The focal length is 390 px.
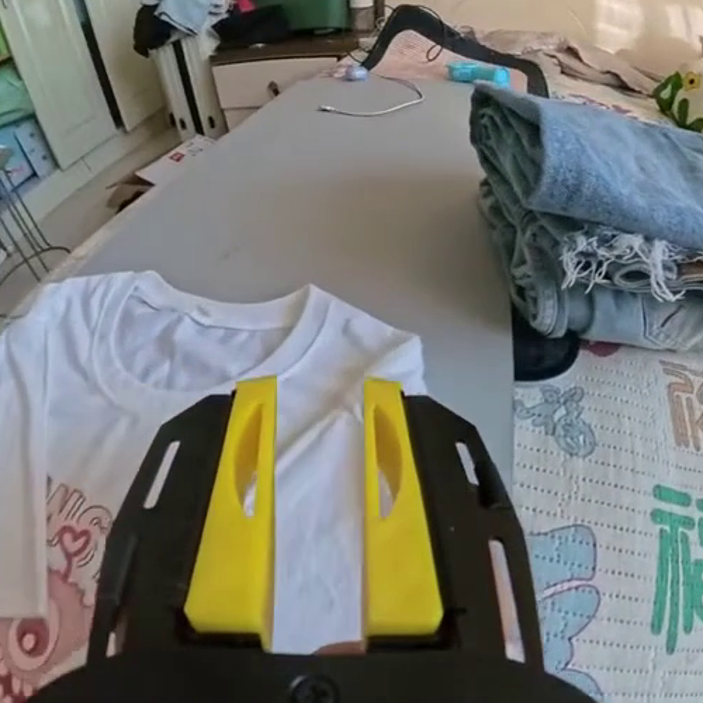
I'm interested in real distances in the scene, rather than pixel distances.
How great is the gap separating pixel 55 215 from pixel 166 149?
0.744 m

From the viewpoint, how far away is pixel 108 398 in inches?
10.76

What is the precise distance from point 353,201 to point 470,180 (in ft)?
0.550

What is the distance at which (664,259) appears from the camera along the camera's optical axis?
0.218 m

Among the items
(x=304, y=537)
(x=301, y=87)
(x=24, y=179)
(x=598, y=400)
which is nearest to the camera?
(x=304, y=537)

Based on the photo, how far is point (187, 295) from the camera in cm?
34.7

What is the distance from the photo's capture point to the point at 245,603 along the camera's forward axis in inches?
2.20

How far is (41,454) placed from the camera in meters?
0.237

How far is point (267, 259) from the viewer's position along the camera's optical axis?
397mm

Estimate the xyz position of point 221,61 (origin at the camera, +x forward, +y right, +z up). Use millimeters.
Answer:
(1316, -492, 1184)

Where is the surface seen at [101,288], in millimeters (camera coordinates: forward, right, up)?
(351, -251, 69)

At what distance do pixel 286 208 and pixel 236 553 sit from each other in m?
0.456

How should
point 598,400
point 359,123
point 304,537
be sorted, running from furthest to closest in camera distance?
point 359,123 → point 598,400 → point 304,537

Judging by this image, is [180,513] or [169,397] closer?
[180,513]

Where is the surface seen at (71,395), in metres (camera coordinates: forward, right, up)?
(0.275, -0.232, -0.032)

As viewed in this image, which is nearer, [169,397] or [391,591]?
[391,591]

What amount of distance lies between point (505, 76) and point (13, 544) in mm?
1214

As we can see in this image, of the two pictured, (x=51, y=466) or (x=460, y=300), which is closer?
(x=51, y=466)

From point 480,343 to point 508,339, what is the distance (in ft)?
0.087

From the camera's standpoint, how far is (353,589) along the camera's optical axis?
19.8 cm

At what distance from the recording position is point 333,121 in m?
0.683

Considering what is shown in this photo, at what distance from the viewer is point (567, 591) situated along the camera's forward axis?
0.194 metres

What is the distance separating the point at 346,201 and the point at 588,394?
34.2cm
